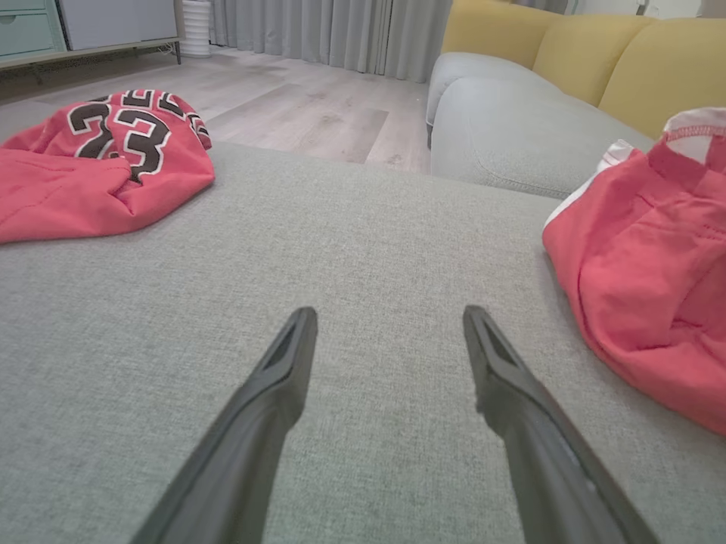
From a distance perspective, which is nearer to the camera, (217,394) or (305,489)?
(305,489)

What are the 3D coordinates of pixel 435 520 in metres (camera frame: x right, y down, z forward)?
(0.027, 0.094, 0.132)

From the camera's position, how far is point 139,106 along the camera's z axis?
338 millimetres

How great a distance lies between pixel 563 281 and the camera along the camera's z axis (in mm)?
227

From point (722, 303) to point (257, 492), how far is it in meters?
0.221

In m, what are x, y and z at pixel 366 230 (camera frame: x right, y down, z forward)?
(0.003, -0.031, 0.281)

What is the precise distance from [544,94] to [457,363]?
49.50 inches

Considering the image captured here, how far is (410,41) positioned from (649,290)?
367.4 cm

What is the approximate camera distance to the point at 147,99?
340 millimetres

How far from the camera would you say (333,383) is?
172mm

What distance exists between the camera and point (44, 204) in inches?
9.88

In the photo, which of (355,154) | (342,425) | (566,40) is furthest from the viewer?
(566,40)

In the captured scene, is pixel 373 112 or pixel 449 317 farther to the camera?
pixel 373 112

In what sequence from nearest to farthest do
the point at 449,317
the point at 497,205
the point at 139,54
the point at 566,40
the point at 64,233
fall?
the point at 449,317 → the point at 64,233 → the point at 497,205 → the point at 566,40 → the point at 139,54

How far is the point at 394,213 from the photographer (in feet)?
1.010

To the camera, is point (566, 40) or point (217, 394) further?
point (566, 40)

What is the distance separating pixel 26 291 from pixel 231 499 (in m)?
0.223

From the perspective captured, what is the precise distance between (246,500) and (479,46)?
2930 millimetres

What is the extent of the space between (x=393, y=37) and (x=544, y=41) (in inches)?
56.20

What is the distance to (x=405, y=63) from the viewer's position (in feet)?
10.915

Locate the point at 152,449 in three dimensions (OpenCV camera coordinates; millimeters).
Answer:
(-83, 70, 146)

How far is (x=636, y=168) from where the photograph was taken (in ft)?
0.695

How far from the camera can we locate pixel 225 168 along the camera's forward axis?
0.366m
